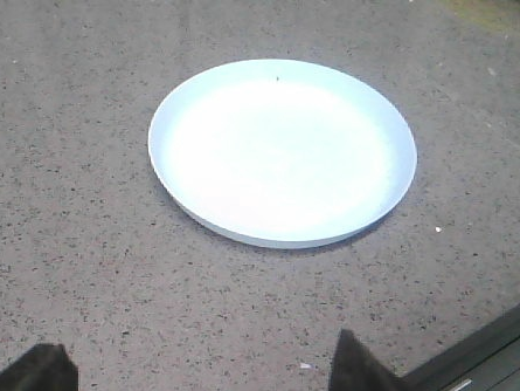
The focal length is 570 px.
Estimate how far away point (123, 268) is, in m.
0.346
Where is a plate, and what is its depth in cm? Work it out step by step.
Pixel: (281, 152)
Endpoints: (150, 153), (416, 153)
Span in pixels = 416 - 150 = 266 px
True span: about 17.9 cm
Depth = focal length * true span / span in pixels = 570 * 17.9 / 266 = 38.4 cm
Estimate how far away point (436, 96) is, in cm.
44.2
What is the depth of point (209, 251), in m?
0.353
